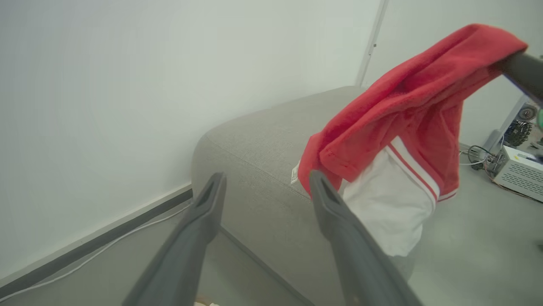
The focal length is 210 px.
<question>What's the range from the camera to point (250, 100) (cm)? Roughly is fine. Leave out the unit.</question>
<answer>80</answer>
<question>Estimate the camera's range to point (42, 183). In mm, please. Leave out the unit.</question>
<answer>410</answer>
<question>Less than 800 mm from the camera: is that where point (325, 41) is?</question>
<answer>No.</answer>
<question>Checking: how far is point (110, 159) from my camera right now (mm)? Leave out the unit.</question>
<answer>504</answer>
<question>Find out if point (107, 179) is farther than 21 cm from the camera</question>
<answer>Yes.</answer>
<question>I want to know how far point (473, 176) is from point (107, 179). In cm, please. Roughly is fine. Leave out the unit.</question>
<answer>160</answer>
